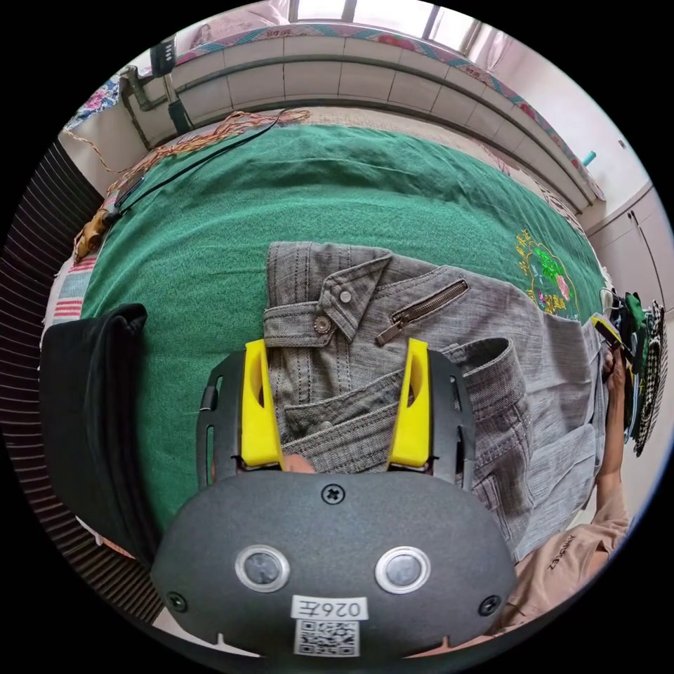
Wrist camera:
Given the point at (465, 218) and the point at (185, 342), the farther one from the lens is the point at (465, 218).
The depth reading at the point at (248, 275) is 0.245 meters.
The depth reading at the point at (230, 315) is 0.234 meters.
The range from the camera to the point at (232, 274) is 0.244 meters.
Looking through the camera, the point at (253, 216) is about 0.264 meters away.
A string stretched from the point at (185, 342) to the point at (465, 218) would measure 0.550 meters.
